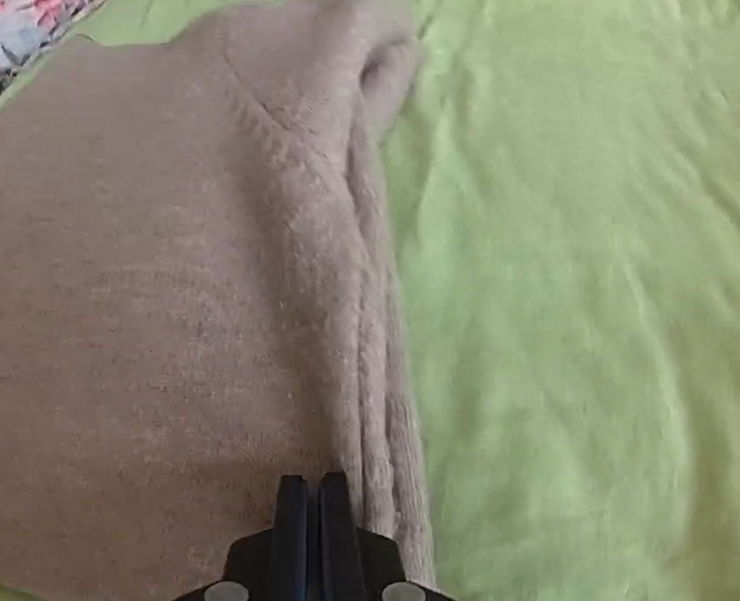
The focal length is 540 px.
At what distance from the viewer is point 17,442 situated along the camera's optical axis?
0.133 meters

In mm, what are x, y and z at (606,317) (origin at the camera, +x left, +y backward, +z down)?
(-69, -149, 3)

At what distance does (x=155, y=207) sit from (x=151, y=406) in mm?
65

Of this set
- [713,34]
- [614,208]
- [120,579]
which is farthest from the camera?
[713,34]

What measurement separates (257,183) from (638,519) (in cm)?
14.0

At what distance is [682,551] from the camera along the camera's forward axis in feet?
0.346

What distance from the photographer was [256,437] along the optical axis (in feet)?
0.415

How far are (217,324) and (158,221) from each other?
0.043m

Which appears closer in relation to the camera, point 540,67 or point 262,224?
point 262,224

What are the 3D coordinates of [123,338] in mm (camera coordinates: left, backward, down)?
(69, -143, 10)

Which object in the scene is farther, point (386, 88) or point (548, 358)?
point (386, 88)

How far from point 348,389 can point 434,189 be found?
10.0cm

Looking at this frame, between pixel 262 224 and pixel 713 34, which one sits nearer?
pixel 262 224

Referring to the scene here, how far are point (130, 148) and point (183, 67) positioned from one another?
0.051m

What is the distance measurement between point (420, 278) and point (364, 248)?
0.028 metres

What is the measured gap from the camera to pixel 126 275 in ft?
0.495

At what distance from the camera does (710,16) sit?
252 millimetres

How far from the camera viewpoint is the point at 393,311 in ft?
0.485

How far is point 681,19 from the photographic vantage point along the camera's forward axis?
254 mm

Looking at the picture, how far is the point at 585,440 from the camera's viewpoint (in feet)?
0.412

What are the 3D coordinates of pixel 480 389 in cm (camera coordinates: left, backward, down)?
(-2.9, -13.9, 2.3)

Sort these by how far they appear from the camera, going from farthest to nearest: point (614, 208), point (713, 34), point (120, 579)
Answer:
point (713, 34), point (614, 208), point (120, 579)

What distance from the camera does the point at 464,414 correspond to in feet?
0.445
